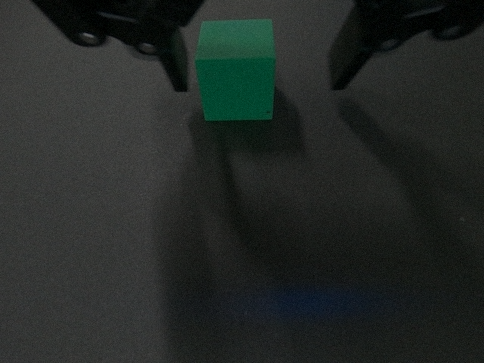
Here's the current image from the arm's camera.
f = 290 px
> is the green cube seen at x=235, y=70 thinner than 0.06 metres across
Yes
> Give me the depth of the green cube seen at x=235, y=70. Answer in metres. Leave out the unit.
0.126
